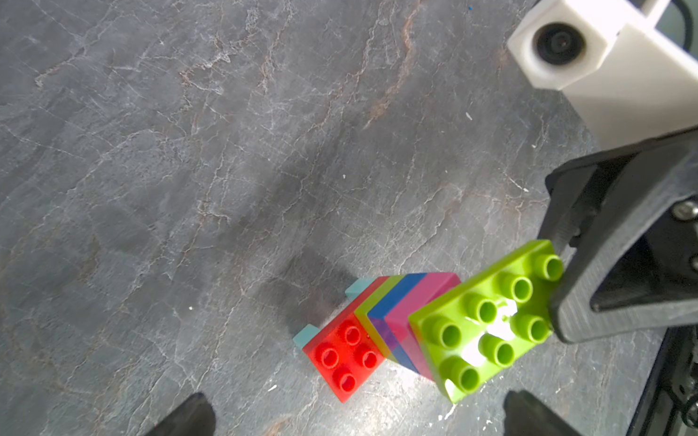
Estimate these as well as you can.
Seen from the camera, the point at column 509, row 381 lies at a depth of 26.5cm.
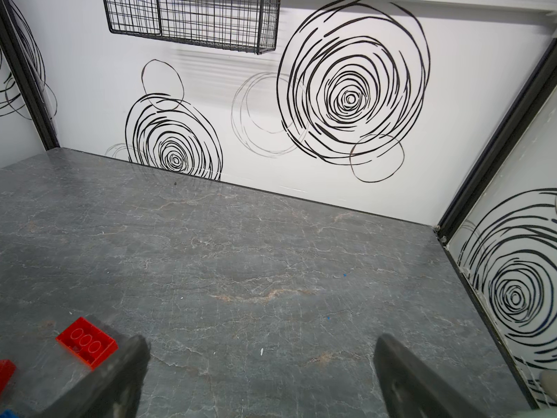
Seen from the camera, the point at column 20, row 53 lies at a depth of 59.7cm.
